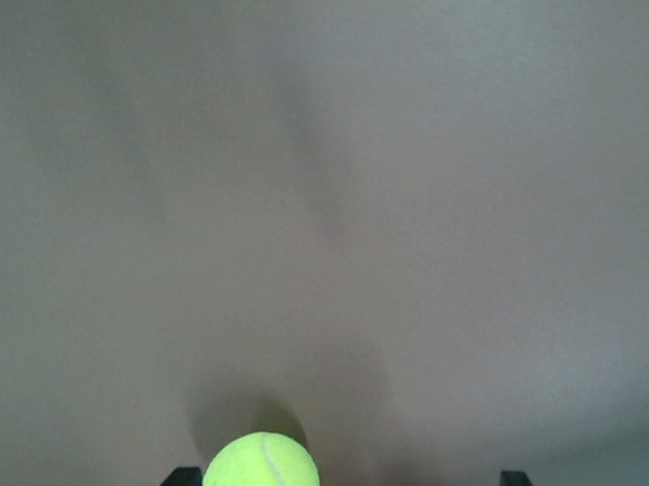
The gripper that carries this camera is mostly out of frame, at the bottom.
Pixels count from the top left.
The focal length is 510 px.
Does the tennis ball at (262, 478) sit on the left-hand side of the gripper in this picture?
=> Yes
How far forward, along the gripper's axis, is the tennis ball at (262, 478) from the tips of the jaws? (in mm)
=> About 89 mm.
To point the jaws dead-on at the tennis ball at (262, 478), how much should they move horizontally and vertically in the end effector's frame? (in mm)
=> Left: 53 mm, then down: 43 mm.
